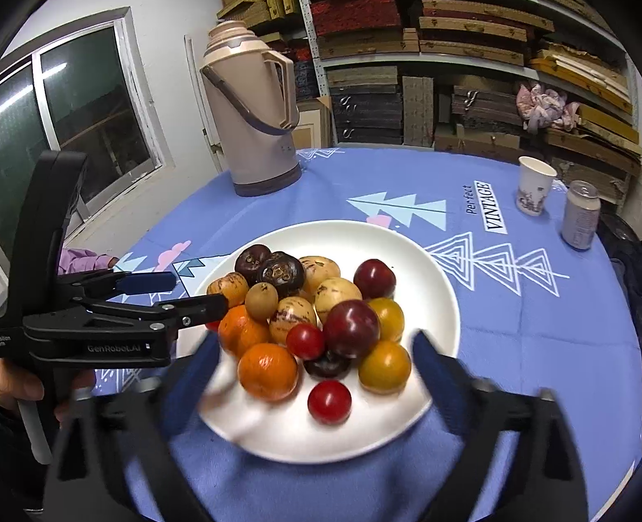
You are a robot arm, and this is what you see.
Tell me the distance from the viewpoint to point x=347, y=272. Answer: I'd say 27.7 cm.
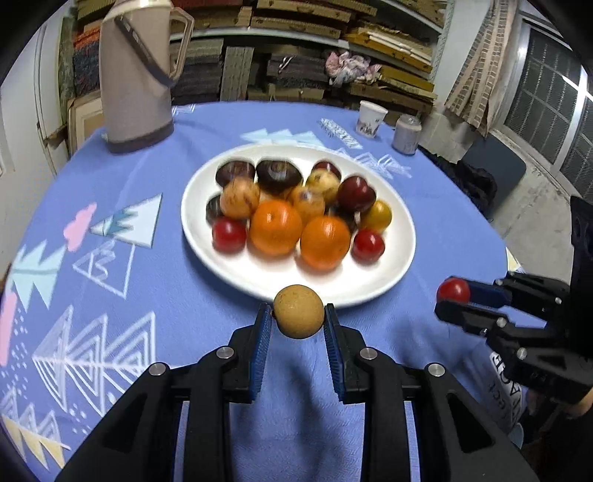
Tell me the distance from the viewpoint to point x=407, y=223. Answer: I'd say 24.7 cm.
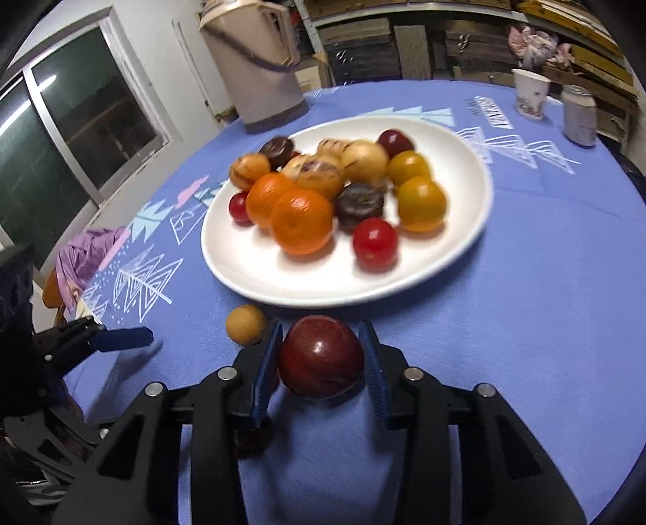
Tell me the distance from the viewpoint to point x=495, y=155. Answer: I'd say 21.2 cm.
